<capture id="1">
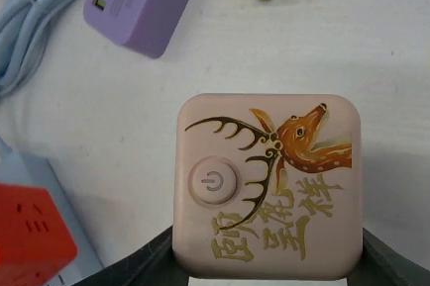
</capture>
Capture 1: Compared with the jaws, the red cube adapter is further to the left in the image.
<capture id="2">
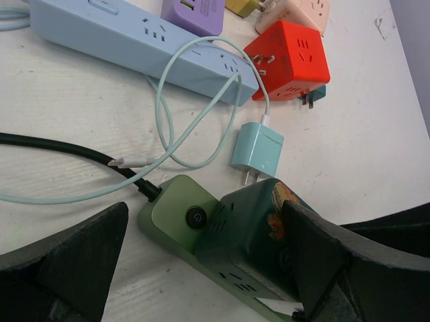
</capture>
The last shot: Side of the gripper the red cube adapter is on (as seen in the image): right
